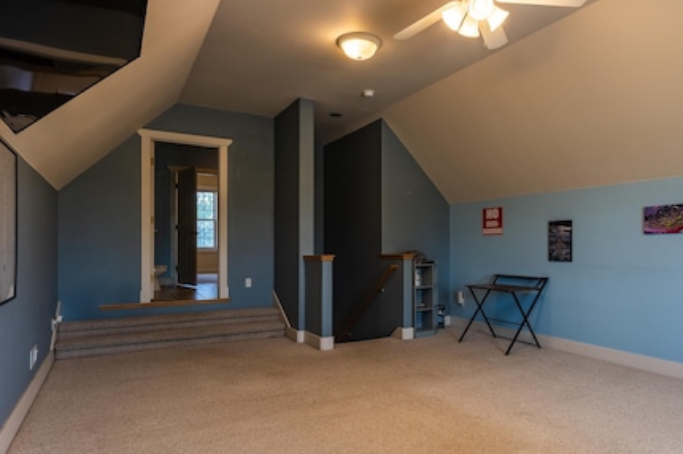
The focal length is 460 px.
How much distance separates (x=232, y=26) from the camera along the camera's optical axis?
3.60 meters

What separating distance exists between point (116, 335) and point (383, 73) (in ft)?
12.5

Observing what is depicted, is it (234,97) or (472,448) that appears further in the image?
(234,97)

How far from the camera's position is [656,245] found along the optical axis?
374 centimetres

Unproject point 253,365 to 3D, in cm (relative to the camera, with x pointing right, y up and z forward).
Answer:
(-78, -127, 427)

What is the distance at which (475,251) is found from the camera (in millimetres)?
5780

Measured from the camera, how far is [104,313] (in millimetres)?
5416

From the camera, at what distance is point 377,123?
604cm

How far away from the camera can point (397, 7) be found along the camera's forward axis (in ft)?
10.5

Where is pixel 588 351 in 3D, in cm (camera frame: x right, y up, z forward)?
(245, -124, 424)

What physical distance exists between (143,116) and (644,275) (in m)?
5.14

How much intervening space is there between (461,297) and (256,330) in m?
2.63

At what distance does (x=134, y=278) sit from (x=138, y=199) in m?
0.91

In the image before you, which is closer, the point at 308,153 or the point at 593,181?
the point at 593,181

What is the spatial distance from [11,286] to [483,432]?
292 cm

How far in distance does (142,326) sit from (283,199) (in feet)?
6.87

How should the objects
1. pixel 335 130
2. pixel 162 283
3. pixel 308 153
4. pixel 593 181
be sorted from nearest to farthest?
pixel 593 181 → pixel 308 153 → pixel 335 130 → pixel 162 283

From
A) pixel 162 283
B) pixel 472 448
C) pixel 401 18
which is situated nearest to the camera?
pixel 472 448

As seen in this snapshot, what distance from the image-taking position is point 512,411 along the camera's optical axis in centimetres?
289

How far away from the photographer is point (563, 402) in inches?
119

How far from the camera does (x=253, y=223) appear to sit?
611 centimetres

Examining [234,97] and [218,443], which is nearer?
[218,443]

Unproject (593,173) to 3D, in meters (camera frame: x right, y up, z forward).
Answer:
(2.44, 0.51, 4.21)
